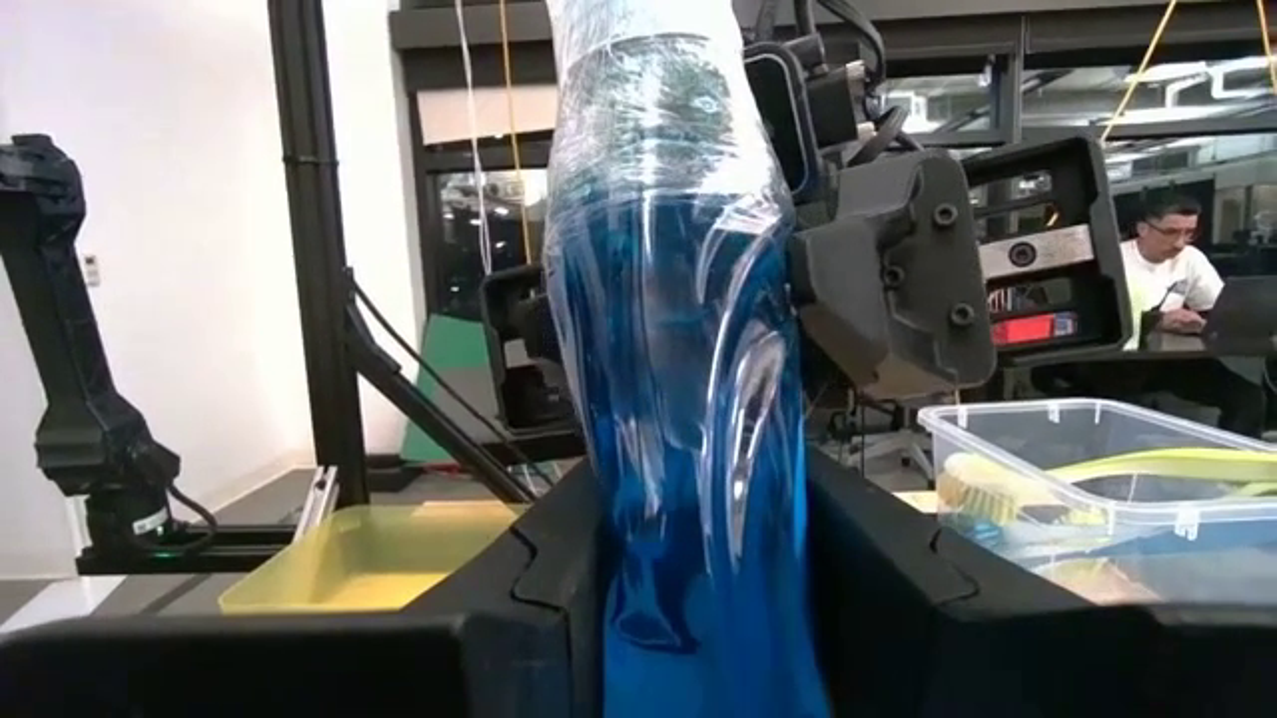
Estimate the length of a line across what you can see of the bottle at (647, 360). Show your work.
True size ≈ 3.0 cm
Endpoints: (566, 366), (797, 351)
Apparent size = √((797 − 566)² + (366 − 351)²) = 231 px
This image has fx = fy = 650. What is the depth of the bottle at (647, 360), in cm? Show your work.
Depth = focal length × true size ÷ apparent size = 650 × 3.0 ÷ 231 = 8.4 cm
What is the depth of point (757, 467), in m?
0.08
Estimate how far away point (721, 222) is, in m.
0.08
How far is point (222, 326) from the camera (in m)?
2.41
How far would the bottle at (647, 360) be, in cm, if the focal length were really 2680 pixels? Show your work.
Depth = focal length × true size ÷ apparent size = 2680 × 3.0 ÷ 231 = 34.8 cm
